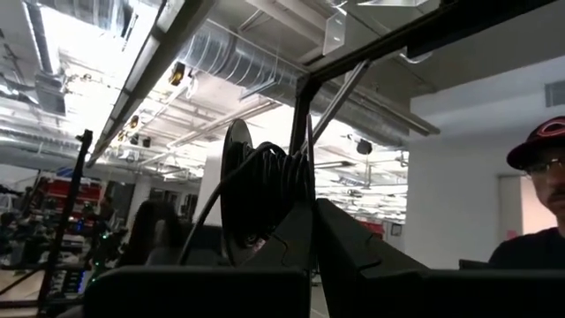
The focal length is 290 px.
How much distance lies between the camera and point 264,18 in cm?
253.6

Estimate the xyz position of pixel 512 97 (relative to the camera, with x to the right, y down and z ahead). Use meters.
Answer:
(2.411, -0.674, 2.989)

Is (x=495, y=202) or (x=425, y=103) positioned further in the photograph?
(x=425, y=103)

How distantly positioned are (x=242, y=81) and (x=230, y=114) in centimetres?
161.2

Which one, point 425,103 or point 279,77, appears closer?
point 279,77

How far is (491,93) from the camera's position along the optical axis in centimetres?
314.9

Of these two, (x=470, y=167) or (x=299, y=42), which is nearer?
(x=299, y=42)

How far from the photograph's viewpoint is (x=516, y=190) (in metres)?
2.865

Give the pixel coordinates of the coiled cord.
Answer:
[266, 199]

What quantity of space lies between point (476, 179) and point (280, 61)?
8.233 ft

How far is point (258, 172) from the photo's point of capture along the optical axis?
0.384 ft

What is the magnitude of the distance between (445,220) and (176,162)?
14.732 feet

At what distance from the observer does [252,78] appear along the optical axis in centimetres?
271.0

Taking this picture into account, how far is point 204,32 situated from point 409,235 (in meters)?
3.249

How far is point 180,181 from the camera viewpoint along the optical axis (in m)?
5.418

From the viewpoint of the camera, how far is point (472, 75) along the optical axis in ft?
10.440

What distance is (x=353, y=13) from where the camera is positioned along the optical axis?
5.551 feet

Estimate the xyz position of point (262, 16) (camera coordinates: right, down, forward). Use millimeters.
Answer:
(-191, -1280, 2514)
